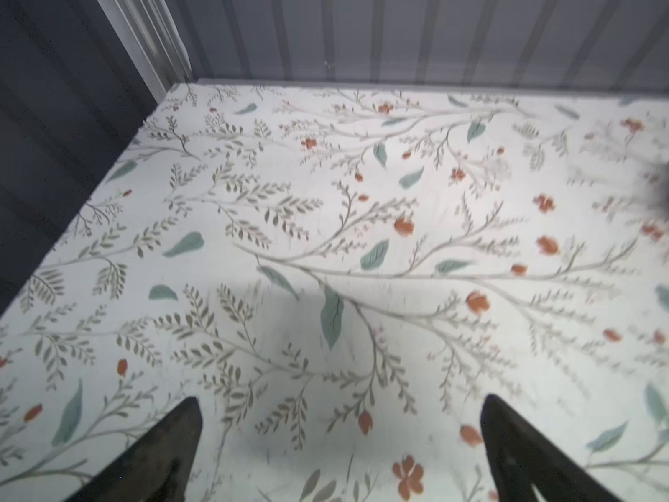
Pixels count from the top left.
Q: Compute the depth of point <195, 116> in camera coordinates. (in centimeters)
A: 31 cm
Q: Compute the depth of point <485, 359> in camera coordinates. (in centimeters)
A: 17 cm
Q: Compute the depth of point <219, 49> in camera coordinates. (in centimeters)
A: 36 cm
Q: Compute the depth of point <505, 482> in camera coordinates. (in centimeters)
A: 8 cm
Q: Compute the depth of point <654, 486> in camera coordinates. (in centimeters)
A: 14 cm
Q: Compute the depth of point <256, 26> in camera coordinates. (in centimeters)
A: 33 cm
